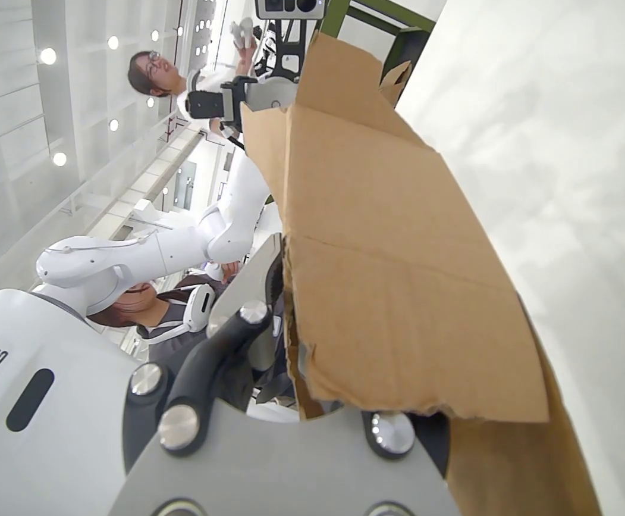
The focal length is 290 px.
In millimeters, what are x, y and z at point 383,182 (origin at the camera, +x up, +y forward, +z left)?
(29, 104, -26)

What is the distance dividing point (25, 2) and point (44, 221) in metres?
3.137

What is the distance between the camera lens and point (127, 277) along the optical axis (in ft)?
1.687

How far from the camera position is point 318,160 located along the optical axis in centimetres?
9.9

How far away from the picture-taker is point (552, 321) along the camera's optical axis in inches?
9.19

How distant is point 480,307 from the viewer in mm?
86

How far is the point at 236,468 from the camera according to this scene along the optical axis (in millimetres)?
55

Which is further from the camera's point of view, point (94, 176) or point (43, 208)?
point (94, 176)

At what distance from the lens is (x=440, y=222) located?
0.334 feet

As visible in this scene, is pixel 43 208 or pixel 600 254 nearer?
pixel 600 254

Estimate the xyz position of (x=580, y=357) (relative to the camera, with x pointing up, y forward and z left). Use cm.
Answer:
(-7.4, 20.9, -19.8)

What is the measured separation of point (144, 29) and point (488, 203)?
23.837ft

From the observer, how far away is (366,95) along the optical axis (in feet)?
0.371

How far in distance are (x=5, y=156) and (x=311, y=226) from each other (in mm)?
5734

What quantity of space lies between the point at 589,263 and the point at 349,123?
228 millimetres

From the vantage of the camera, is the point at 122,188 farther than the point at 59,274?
Yes

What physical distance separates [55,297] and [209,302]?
517mm

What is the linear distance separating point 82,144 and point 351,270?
642.1 centimetres

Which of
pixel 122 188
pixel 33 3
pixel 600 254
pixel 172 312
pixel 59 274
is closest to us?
pixel 600 254

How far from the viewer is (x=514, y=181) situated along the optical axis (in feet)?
0.935

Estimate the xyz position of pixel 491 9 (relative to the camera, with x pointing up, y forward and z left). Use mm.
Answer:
(336, 337, -247)

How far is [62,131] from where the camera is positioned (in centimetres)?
409.5

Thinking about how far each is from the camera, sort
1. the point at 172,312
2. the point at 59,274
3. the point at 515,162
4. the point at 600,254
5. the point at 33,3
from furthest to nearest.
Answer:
the point at 33,3 > the point at 172,312 > the point at 59,274 > the point at 515,162 > the point at 600,254
